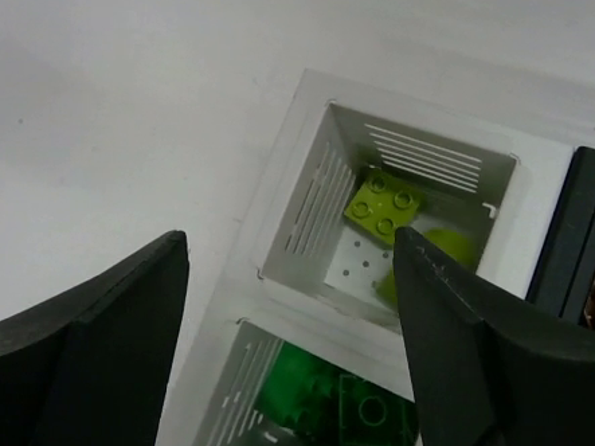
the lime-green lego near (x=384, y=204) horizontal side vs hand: Right.
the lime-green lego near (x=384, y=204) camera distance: 0.284 meters.
